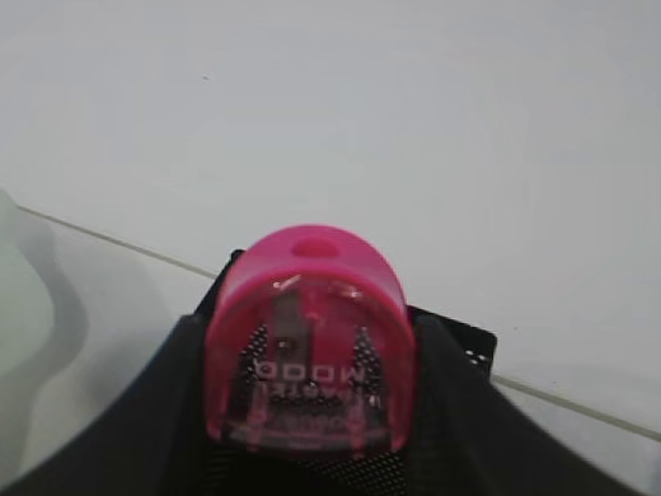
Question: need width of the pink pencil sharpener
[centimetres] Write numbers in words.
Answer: Three centimetres

